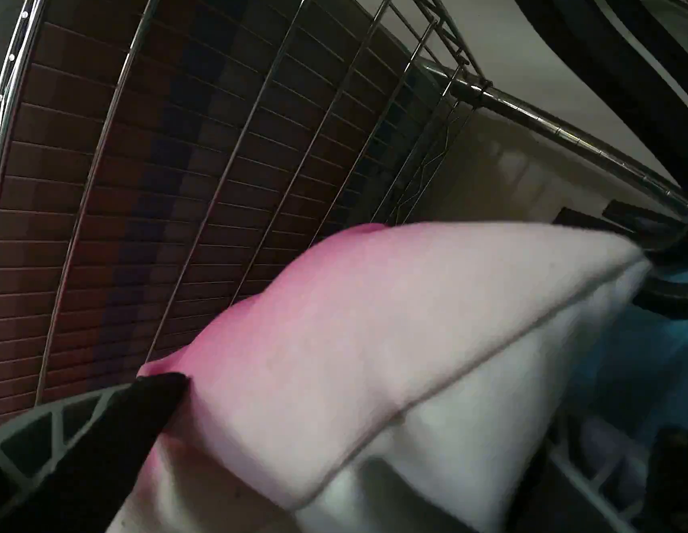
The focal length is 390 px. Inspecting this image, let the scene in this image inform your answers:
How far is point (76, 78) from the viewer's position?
17.1 cm

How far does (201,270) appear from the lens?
0.33 metres

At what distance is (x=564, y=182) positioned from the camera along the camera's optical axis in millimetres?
519

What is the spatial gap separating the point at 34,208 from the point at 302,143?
0.21 meters

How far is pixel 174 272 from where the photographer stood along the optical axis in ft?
0.99

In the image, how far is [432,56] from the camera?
0.48 m

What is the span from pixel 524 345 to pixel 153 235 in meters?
0.26

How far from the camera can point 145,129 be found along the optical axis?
21.8 centimetres

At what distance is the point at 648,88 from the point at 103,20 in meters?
0.23

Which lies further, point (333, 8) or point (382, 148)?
point (382, 148)

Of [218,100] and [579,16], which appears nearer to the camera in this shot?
[579,16]

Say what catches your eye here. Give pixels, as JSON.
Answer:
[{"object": "pink-to-white pillow", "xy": [379, 362]}]

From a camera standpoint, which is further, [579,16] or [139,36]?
[139,36]

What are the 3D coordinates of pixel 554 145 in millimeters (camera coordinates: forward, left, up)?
(526, -286, 164)

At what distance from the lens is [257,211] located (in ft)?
1.11

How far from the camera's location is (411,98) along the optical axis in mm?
418

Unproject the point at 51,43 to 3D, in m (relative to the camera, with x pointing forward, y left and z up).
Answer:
(0.151, 0.133, 0.105)

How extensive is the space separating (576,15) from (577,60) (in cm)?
1.5
